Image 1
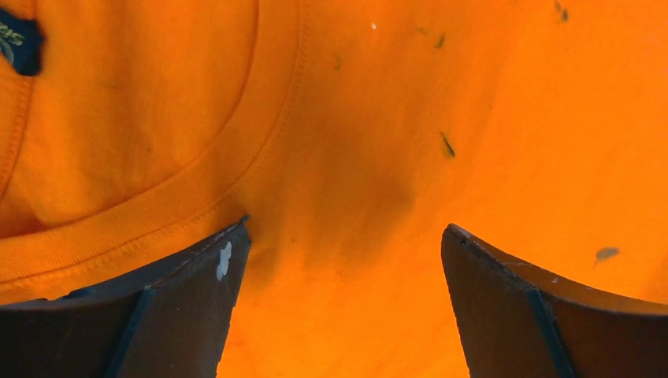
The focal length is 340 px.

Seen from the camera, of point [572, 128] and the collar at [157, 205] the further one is point [572, 128].
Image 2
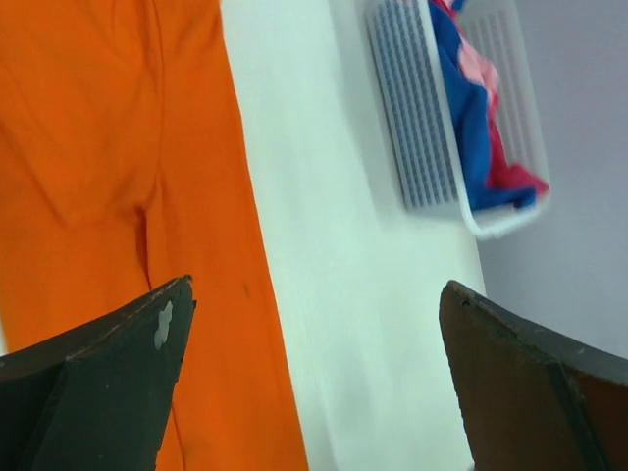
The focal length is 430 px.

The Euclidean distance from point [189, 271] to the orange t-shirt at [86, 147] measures 0.121 meters.
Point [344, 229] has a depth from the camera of 0.481 meters.
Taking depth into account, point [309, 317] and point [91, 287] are 0.209 meters apart.
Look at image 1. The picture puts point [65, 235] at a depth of 0.131 meters.
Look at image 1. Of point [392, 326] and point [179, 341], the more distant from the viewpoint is point [392, 326].
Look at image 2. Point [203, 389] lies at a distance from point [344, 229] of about 0.228 meters.
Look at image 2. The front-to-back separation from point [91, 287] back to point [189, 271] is 0.050 meters.
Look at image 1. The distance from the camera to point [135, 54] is 0.120 meters.
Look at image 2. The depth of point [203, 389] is 0.344 meters.
